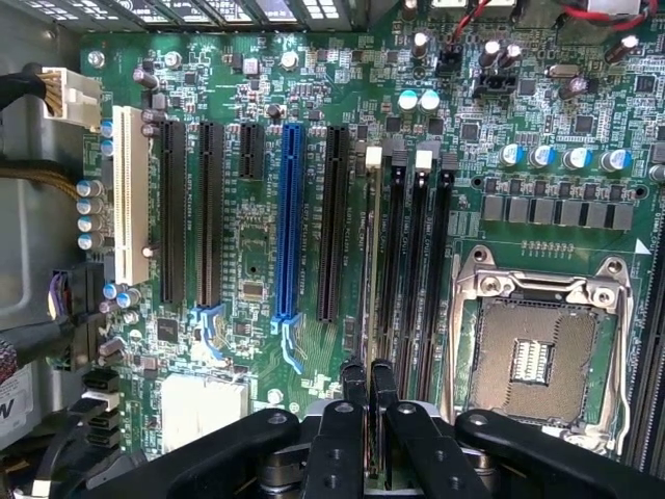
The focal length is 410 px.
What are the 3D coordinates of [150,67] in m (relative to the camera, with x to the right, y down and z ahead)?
(-0.089, -0.092, 0.199)

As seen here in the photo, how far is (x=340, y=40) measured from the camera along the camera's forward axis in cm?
18.3

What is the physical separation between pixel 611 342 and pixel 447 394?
2.98 inches

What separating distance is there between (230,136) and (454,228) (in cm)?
11.5

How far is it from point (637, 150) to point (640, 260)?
0.152 ft

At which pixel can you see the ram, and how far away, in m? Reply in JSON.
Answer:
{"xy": [371, 270], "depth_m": 0.190}

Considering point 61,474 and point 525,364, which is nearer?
point 525,364

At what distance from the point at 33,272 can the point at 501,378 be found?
0.230 meters

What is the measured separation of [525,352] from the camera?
185 millimetres

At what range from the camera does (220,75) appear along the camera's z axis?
0.636ft

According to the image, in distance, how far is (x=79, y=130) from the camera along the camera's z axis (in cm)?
21.0

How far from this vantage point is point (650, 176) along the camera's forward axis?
0.551 feet

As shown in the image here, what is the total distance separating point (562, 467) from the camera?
8.4 cm

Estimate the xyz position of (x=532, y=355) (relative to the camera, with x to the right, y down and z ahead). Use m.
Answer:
(0.091, 0.046, 0.185)

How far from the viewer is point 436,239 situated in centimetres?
18.4

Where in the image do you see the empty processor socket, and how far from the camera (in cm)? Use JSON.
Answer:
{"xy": [535, 344], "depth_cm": 18.4}

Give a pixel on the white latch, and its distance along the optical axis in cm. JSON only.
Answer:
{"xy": [374, 158], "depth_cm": 16.9}

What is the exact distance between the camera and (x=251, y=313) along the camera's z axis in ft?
0.684

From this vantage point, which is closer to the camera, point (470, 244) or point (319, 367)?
point (470, 244)
